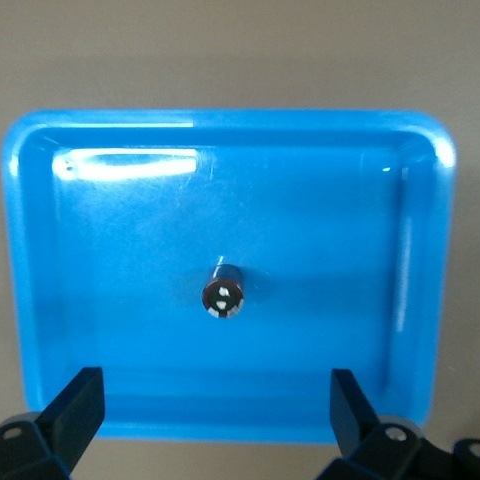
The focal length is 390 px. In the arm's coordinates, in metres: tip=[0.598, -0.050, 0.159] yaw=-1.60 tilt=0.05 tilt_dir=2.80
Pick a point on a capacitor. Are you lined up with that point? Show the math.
Capacitor: at (223, 296)
Spot straight below the gripper: (229, 306)
Gap right in the image ≈ -0.005 m
Gap up in the image ≈ 0.008 m
Image right, in the arm's axes = (cos(yaw), sin(yaw)) = (cos(-1.60), sin(-1.60)) = (-0.029, -1.000)
Image up, in the arm's axes = (-sin(yaw), cos(yaw)) = (1.000, -0.029)
Move = gap right × image right + gap up × image up = -0.005 × (-0.029, -1.000) + 0.008 × (1.000, -0.029) = (0.008, 0.005) m
New position = tip + move = (0.598, -0.050) + (0.008, 0.005) = (0.606, -0.045) m
Distance to move = √(0.008² + 0.005²) = 0.009 m
Lined up (within 0.02 m)? 0.009 < 0.02, so yes
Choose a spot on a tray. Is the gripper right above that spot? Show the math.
Tray: at (29, 299)
Spot straight below the gripper: (229, 306)
Gap right in the image ≈ -0.159 m
Gap up in the image ≈ 0.003 m
Image right, in the arm's axes = (cos(yaw), sin(yaw)) = (cos(-1.60), sin(-1.60)) = (-0.029, -1.000)
Image up, in the arm's axes = (-sin(yaw), cos(yaw)) = (1.000, -0.029)
Move = gap right × image right + gap up × image up = -0.159 × (-0.029, -1.000) + 0.003 × (1.000, -0.029) = (0.008, 0.159) m
New position = tip + move = (0.598, -0.050) + (0.008, 0.159) = (0.606, 0.109) m
Distance to move = √(0.008² + 0.159²) = 0.159 m
Lined up (within 0.02 m)? 0.159 ≥ 0.02, so no
